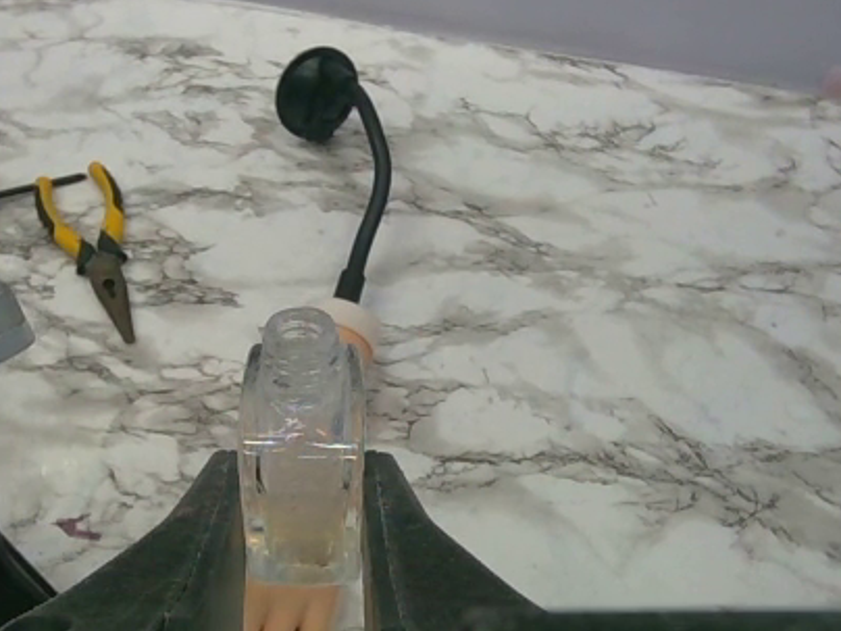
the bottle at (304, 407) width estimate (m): 0.020
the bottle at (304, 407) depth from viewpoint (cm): 13.0
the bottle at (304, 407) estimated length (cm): 4.7
